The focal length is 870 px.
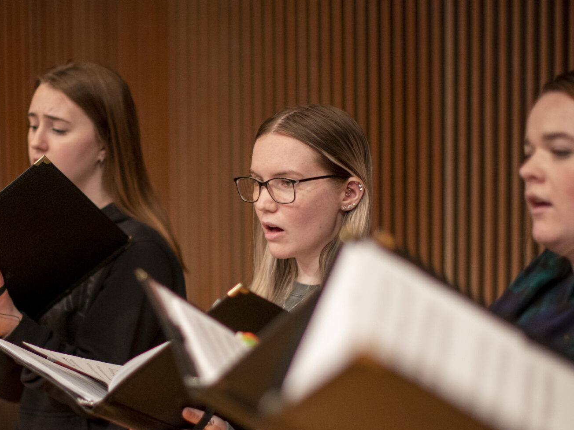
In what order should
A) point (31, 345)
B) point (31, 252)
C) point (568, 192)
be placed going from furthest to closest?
1. point (31, 252)
2. point (31, 345)
3. point (568, 192)

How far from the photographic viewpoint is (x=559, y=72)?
2.82 m

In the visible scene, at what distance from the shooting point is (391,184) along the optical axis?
3102mm

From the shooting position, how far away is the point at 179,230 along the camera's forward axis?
11.4 ft

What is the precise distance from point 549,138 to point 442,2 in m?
1.86

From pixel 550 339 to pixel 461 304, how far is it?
1.50 feet

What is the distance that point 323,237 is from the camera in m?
1.70

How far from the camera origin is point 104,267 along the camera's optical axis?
6.02 ft

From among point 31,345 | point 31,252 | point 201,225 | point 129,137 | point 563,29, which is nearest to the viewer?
point 31,345

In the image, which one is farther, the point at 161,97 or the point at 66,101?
the point at 161,97

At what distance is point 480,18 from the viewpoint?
2942 mm

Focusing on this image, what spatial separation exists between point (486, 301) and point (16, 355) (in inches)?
76.8

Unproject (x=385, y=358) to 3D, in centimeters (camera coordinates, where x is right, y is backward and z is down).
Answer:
(7, -65, 11)

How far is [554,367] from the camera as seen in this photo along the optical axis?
0.82 metres

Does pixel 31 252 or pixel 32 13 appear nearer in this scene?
pixel 31 252

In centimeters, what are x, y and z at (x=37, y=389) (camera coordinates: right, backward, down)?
(-53, -178, 37)

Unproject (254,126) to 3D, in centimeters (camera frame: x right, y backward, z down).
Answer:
(-12, -328, -33)

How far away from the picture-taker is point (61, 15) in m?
3.68

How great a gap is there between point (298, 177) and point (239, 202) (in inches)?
66.3

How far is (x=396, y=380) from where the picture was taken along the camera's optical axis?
0.67 metres

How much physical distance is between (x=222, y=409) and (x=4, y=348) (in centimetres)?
67

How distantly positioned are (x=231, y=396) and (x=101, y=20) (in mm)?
3032

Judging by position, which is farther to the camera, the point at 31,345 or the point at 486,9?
the point at 486,9
